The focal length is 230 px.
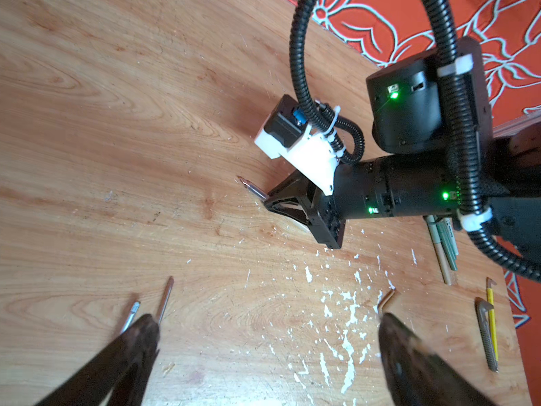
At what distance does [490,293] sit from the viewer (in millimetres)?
548

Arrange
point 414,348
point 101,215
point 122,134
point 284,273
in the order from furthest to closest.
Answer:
point 284,273 > point 122,134 > point 101,215 > point 414,348

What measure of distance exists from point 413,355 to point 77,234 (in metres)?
0.27

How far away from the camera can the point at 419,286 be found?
0.44m

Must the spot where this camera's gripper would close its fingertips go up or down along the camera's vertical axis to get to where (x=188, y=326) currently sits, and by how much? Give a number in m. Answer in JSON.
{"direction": "down", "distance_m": 0.075}

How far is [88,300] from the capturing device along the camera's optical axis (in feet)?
0.70

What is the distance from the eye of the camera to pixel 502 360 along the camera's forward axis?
1.699 feet

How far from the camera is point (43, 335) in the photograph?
0.19 meters

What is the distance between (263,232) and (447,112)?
0.23 m

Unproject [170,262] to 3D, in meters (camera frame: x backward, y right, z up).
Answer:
(-0.252, -0.110, -0.061)

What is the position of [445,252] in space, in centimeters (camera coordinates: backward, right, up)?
(-50.8, 37.9, -10.0)

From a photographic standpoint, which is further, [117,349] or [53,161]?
[53,161]

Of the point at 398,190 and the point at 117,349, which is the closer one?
the point at 117,349

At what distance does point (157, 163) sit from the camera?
26.6cm

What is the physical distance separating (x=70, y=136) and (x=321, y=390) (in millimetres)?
406

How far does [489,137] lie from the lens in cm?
17.2

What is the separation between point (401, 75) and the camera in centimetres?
15.9

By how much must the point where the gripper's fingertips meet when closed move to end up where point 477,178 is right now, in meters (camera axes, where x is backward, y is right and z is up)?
(-0.065, 0.146, 0.064)

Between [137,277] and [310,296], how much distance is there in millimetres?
220

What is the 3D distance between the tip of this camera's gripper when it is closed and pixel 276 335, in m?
0.22

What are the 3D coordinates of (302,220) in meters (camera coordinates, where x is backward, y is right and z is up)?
(-0.293, 0.041, -0.020)

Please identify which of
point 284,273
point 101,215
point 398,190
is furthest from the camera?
point 284,273

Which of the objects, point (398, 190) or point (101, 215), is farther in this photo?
point (101, 215)

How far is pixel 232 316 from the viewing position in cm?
27.1

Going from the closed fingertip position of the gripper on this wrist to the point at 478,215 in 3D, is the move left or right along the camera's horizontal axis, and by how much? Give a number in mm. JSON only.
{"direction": "right", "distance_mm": 148}

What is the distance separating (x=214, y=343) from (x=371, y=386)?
24.7cm

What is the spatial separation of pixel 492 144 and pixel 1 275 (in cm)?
40.9
